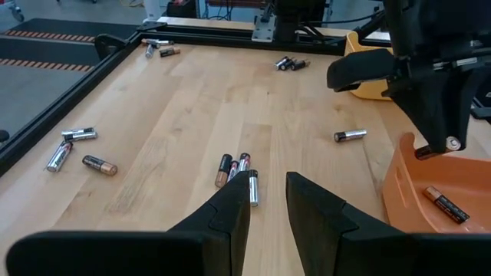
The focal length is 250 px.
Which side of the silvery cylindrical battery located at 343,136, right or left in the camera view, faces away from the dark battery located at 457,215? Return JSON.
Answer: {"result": "left"}
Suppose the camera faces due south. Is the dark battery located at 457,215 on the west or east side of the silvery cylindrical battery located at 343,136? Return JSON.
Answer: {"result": "west"}
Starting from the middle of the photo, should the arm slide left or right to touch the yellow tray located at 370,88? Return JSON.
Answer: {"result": "right"}
